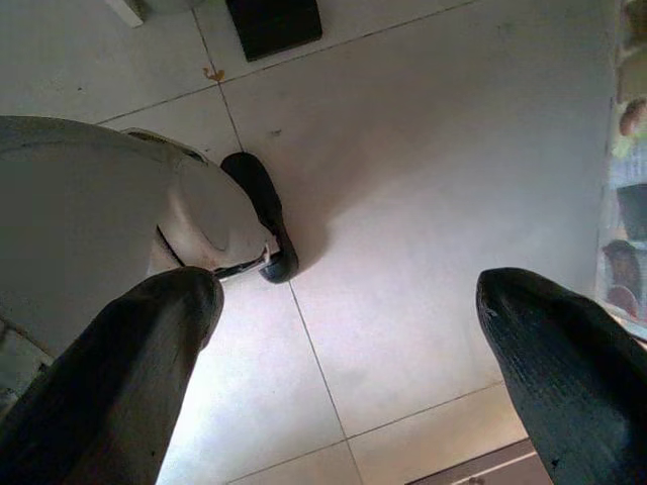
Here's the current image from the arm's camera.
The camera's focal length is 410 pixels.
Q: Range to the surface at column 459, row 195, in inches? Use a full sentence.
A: The z-distance from the camera to the surface at column 459, row 195 is 24.4 in.
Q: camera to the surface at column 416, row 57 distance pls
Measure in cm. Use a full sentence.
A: The surface at column 416, row 57 lies at roughly 58.2 cm from the camera.
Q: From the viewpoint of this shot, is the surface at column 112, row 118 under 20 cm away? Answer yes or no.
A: No.
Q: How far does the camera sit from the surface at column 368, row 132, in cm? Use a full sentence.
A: The camera sees the surface at column 368, row 132 at a depth of 60.0 cm.
